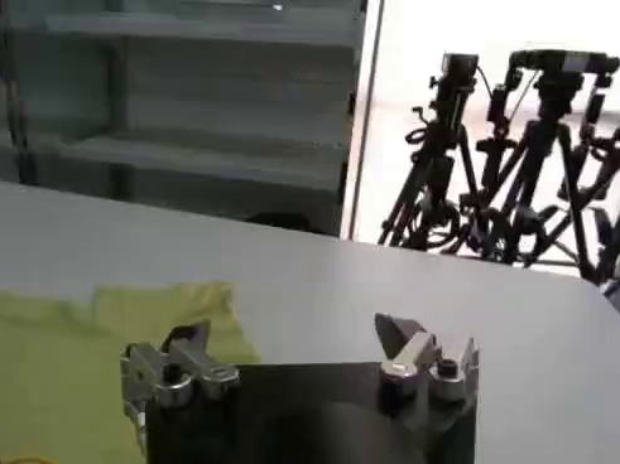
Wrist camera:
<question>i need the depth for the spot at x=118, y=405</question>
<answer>30.4 cm</answer>
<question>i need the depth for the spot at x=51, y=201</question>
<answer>66.5 cm</answer>
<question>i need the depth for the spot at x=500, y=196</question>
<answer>124.6 cm</answer>
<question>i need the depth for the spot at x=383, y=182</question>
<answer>155.9 cm</answer>
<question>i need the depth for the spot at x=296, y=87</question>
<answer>141.8 cm</answer>
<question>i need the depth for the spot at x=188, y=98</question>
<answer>150.2 cm</answer>
